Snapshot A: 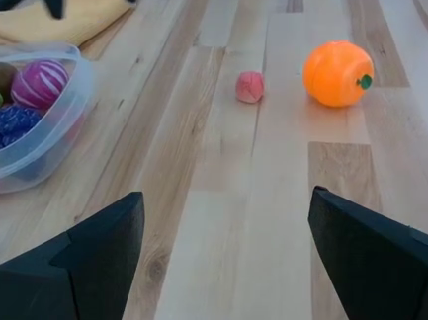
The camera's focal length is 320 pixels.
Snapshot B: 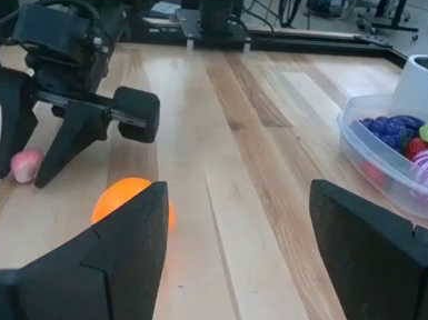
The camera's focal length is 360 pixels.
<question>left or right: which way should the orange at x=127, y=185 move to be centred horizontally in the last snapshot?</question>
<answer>right</answer>
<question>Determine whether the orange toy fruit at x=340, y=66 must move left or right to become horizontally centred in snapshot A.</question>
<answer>left</answer>
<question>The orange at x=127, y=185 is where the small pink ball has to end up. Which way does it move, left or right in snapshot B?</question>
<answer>right</answer>
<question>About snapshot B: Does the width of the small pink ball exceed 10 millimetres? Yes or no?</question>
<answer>yes</answer>
